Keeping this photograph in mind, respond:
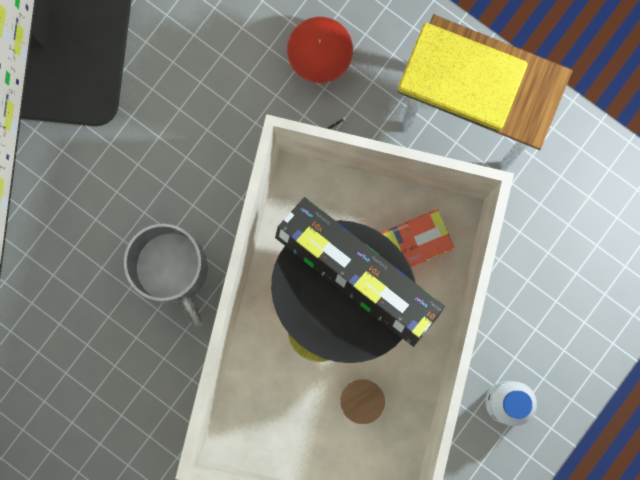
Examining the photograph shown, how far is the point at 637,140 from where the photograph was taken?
5.181 ft

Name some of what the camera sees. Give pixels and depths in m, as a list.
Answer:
- bottle (511, 403): 1.454 m
- cylinder (362, 401): 1.531 m

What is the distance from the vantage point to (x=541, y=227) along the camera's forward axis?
157.1 cm

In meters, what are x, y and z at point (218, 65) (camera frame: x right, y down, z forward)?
(-0.117, -0.201, 1.590)

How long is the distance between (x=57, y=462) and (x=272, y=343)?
10.87 inches

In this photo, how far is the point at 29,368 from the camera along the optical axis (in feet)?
5.116

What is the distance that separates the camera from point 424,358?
1.555 meters

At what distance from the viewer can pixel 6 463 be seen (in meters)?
1.550

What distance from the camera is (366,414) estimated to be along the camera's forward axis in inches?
60.21

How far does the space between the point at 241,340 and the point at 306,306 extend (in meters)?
0.143

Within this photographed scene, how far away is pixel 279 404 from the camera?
1.551m

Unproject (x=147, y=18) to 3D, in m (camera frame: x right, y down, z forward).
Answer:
(-0.200, -0.257, 1.596)

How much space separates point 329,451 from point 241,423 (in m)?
0.104

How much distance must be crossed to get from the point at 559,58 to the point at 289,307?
1.206m

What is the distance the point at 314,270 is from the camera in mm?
1460

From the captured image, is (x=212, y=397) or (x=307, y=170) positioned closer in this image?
(x=212, y=397)

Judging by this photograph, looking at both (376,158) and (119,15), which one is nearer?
(376,158)
